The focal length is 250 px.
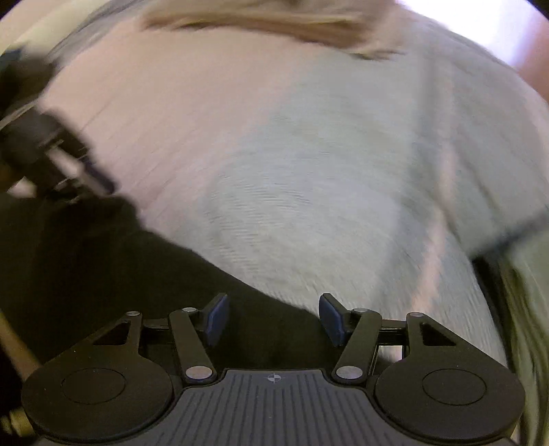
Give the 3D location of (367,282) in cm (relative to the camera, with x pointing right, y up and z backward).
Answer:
(8.4, -3.8, -21.4)

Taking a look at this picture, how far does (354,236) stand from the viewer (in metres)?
0.23

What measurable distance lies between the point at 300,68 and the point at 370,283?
35.6cm

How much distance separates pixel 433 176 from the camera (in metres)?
0.27

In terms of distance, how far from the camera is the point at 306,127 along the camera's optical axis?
0.979ft

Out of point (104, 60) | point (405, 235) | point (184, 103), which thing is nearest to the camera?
point (405, 235)

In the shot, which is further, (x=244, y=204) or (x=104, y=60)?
(x=104, y=60)

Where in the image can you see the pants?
[86,268]

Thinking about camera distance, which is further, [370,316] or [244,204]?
[244,204]

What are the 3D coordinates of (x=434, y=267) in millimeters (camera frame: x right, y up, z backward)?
(163, -28, -221)

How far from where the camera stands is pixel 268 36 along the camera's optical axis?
419 millimetres

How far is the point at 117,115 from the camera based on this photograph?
33.3 centimetres

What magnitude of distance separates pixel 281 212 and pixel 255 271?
2.43 inches

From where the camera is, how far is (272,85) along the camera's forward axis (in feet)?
1.11

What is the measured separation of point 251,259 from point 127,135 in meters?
0.27

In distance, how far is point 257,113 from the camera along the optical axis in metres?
0.31

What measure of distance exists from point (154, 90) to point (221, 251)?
1.090 feet

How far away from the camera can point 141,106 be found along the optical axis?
0.34 meters
